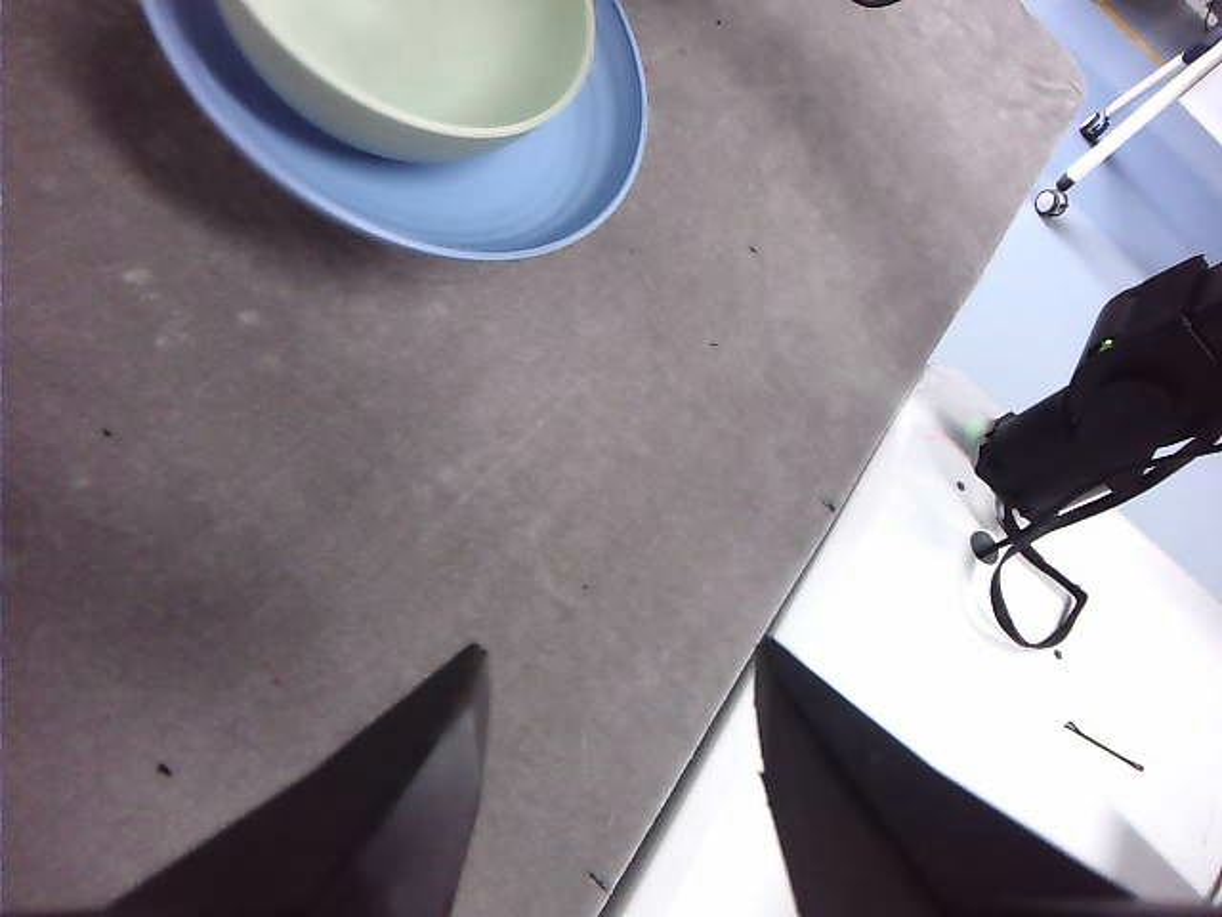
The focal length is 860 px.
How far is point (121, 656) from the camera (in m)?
0.293
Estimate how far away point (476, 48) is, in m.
0.402
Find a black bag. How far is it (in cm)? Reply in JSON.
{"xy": [1117, 402], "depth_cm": 42.3}
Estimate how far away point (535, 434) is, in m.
0.399
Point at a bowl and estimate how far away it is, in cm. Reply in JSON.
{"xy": [411, 65], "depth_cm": 40.4}
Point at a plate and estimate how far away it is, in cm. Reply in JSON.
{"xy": [518, 182], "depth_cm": 39.6}
